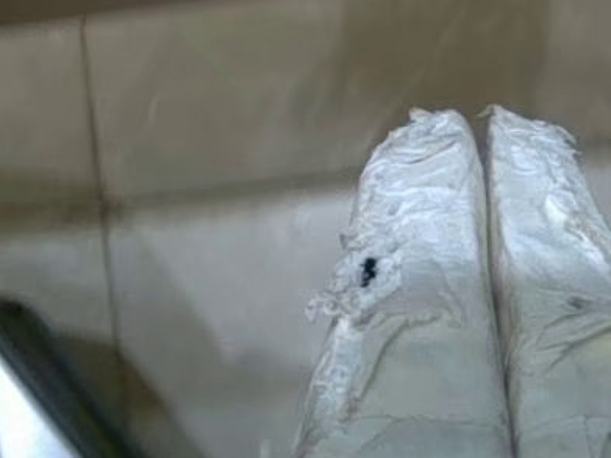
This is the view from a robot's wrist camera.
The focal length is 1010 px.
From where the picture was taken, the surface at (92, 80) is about 670 millimeters away.
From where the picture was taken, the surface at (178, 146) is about 661 millimeters away.
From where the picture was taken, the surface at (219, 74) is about 658 millimeters away.
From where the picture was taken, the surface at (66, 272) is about 669 millimeters away.
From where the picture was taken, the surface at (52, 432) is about 447 millimeters away.
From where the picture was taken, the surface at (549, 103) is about 633 millimeters away.
